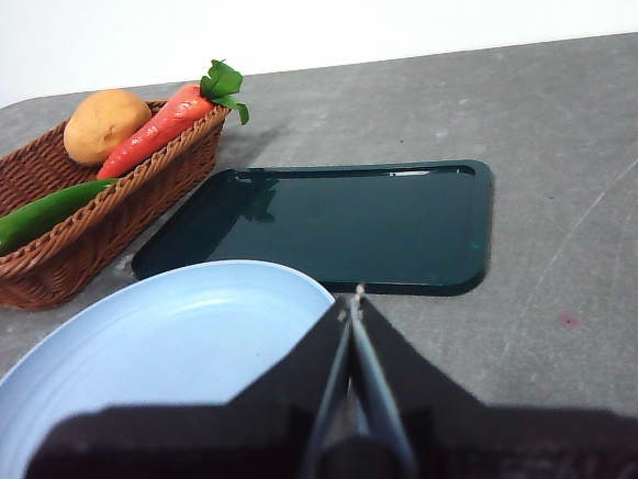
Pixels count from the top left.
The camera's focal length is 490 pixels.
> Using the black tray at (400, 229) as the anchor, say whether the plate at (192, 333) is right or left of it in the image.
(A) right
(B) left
B
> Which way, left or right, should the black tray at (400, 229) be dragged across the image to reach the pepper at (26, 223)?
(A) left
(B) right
A
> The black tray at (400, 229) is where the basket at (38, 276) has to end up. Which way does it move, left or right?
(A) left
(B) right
B
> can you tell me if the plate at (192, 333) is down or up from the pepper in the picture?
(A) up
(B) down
B
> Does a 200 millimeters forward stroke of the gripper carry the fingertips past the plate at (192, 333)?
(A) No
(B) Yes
B
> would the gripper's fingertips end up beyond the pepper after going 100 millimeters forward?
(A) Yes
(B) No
B
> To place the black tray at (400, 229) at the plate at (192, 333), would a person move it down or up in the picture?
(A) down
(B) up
A
